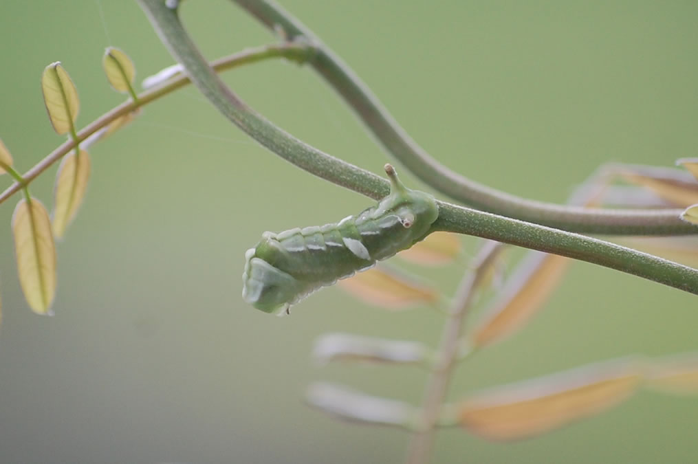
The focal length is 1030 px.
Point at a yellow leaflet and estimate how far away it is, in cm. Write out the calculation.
Location: (549, 401)
Edge pixels: (461, 424), (641, 375)
Apparent size = sqrt((641 - 461)**2 + (424 - 375)**2) = 187 px
Actual size ~ 3.0 cm
Depth = focal length * actual size / apparent size = 1030 * 3.0 / 187 = 16.5 cm
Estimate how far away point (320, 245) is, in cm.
11.1
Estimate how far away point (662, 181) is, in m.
0.140
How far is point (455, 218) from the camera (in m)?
0.102
